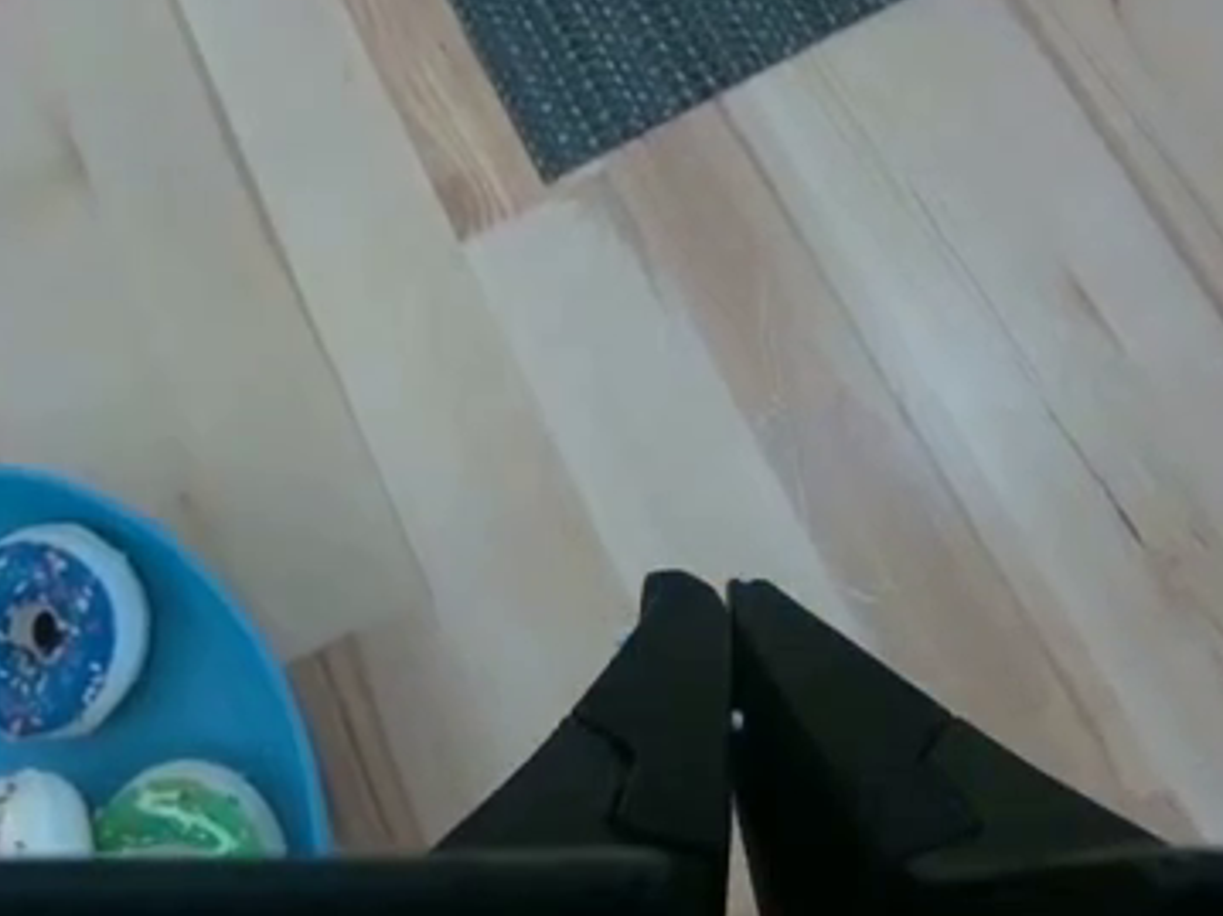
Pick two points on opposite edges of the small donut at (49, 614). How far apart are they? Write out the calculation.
Actual span ≈ 4.9 cm
Opposite edges: (45, 526), (45, 737)
Span in the image = 737 − 526 = 211 px
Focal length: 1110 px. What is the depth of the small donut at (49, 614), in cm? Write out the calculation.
Depth = focal length × actual span / span in the image = 1110 × 4.9 / 211 = 25.8 cm
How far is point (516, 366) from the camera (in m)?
0.282
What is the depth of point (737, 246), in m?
0.282
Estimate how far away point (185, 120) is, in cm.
31.3
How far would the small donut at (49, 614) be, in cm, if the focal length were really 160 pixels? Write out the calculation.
Depth = focal length × actual span / span in the image = 160 × 4.9 / 211 = 3.7 cm
